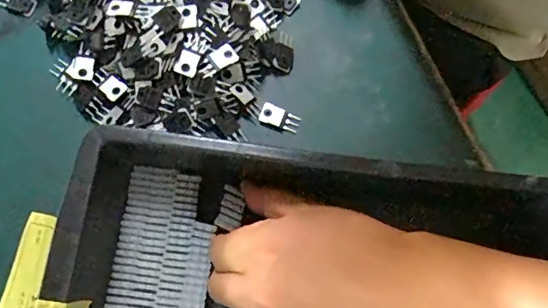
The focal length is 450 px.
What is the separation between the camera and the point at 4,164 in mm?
352

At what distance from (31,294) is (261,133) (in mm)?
196

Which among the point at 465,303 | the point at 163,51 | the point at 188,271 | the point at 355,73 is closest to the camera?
the point at 465,303

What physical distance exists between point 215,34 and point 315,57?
8.2 centimetres

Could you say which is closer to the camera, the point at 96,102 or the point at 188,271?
the point at 188,271

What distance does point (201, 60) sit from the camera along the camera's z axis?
0.336 metres

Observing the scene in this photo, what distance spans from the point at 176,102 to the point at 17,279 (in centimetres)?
16.5

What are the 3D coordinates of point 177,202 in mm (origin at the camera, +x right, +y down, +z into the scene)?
(-66, 33, 310)

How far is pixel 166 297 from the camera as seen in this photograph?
292 mm

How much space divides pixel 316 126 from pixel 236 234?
128mm

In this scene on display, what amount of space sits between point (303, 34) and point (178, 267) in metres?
0.208

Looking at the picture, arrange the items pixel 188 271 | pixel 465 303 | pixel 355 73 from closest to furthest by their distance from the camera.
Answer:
pixel 465 303 < pixel 188 271 < pixel 355 73

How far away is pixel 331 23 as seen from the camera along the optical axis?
0.379m

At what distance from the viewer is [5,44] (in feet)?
1.209

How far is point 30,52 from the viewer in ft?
1.209

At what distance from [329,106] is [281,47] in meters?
0.060

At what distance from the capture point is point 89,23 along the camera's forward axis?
0.346 meters

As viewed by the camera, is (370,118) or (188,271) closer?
(188,271)

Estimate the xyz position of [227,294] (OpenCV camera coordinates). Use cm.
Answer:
(-2.6, 7.8, 25.3)

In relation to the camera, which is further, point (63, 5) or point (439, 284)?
point (63, 5)

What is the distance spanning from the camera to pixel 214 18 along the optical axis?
0.348 m

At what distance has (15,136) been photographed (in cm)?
35.8

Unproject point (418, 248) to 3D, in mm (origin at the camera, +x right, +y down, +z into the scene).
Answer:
(76, 50, 240)
